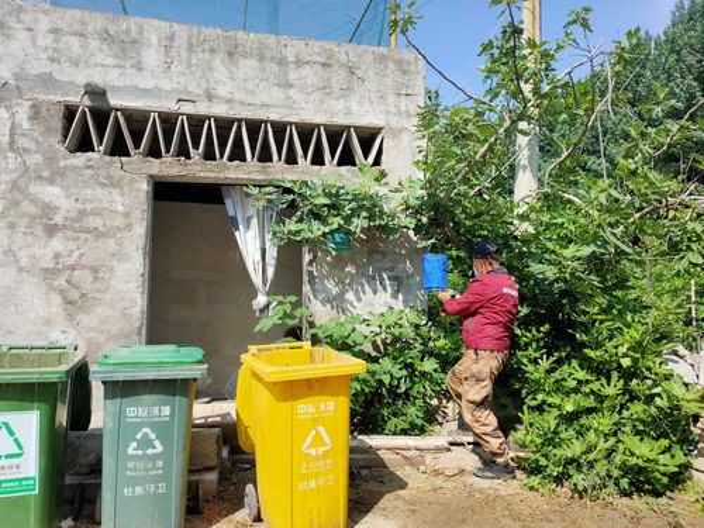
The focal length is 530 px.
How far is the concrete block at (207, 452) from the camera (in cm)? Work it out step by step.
Edge pixels: (205, 427), (205, 469)
Real span ≈ 29.0 cm
Span in the image = 469 - 427 = 42 px
Distance from the camera = focal length · real span / span in the image = 530 · 29.0 / 42 = 366.0 cm
